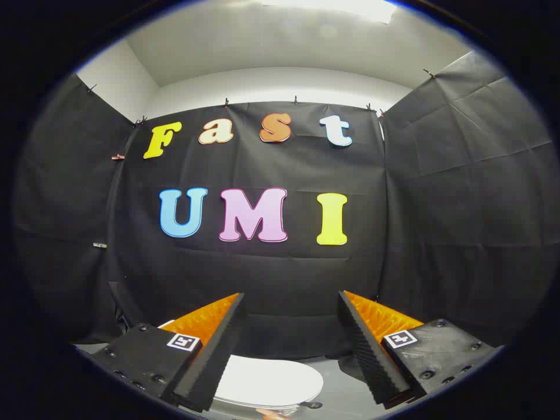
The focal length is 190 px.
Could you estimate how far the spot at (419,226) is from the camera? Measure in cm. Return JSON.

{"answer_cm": 71.4}

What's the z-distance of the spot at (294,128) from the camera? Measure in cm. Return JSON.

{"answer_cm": 109.6}

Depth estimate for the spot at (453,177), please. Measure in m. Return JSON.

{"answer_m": 0.537}

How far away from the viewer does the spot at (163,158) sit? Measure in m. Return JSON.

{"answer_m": 1.117}

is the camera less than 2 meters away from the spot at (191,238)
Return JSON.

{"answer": true}

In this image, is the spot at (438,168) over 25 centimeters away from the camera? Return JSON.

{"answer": true}

